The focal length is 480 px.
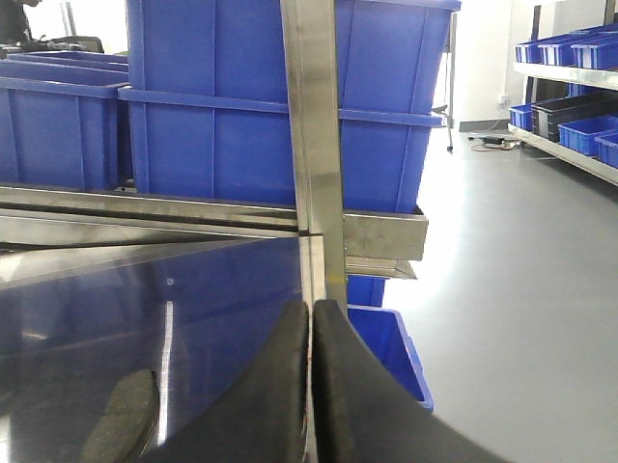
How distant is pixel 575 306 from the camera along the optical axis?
6.728ft

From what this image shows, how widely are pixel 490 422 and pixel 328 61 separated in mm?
1328

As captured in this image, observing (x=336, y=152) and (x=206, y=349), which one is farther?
(x=336, y=152)

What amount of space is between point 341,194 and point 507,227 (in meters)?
2.534

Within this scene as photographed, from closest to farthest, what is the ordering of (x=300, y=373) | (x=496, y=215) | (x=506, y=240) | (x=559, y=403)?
(x=300, y=373) < (x=559, y=403) < (x=506, y=240) < (x=496, y=215)

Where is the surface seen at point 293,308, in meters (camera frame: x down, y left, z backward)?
(0.023, 0.004, -0.121)

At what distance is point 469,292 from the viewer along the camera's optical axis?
2205 millimetres

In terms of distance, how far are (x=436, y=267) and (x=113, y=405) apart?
2263 millimetres

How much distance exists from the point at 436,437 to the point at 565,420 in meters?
1.696

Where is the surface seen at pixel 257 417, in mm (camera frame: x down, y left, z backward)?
(29, 8, -70)

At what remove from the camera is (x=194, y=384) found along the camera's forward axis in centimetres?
37.2

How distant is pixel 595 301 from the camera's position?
2.082 meters

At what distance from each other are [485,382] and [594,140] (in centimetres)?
232.6

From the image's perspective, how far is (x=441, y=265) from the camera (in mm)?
2474

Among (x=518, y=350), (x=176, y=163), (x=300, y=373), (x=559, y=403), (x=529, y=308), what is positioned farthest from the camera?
(x=529, y=308)

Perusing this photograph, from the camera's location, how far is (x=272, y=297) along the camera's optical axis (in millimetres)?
494

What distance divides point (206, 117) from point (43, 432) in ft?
1.537

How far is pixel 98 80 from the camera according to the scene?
0.846m

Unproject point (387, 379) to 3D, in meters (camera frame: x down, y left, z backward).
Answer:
(0.028, -0.014, -0.084)

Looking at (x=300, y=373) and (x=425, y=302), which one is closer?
(x=300, y=373)

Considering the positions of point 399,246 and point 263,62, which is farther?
point 399,246

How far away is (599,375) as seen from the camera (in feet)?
5.362

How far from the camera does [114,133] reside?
735mm
